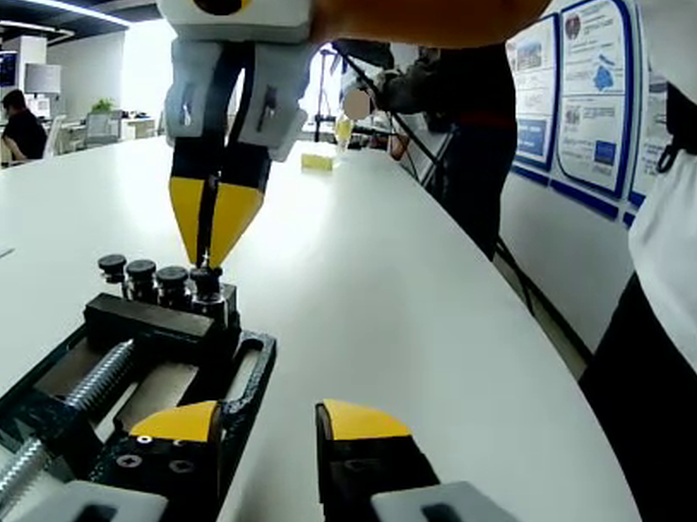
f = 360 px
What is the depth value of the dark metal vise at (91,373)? ~13.0 centimeters
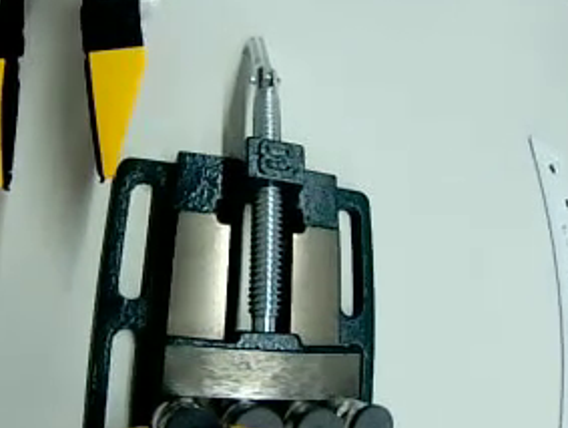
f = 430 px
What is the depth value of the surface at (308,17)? ~28.7 centimeters
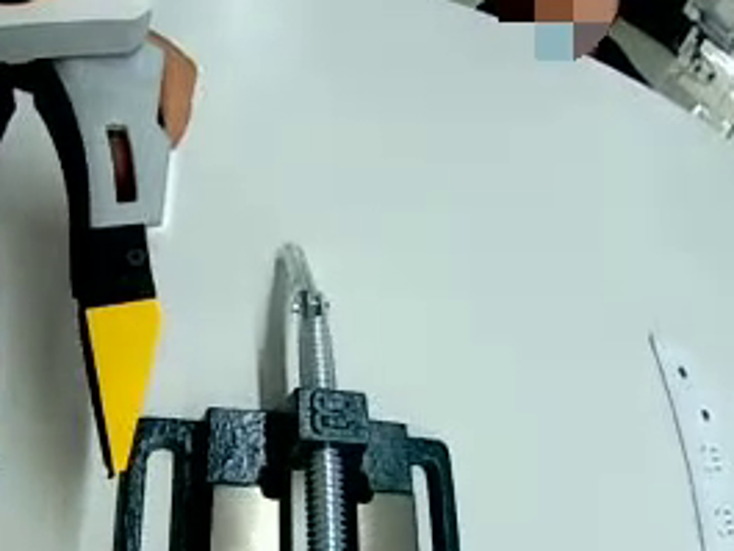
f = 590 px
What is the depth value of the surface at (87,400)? ~20.8 centimeters
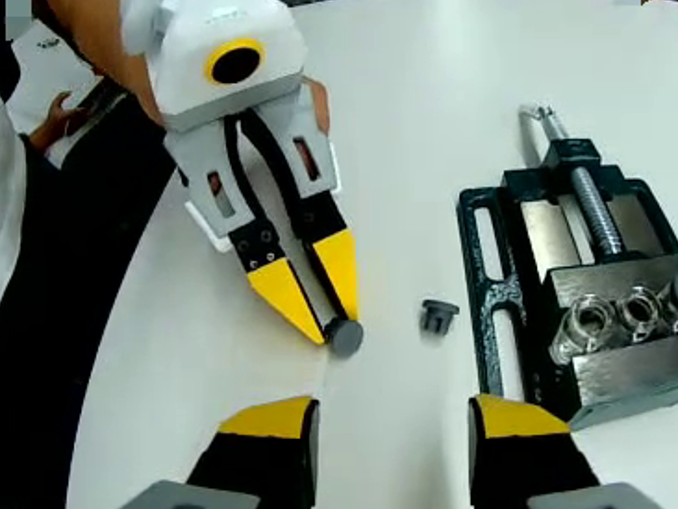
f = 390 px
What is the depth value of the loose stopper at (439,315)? ~18.1 centimeters
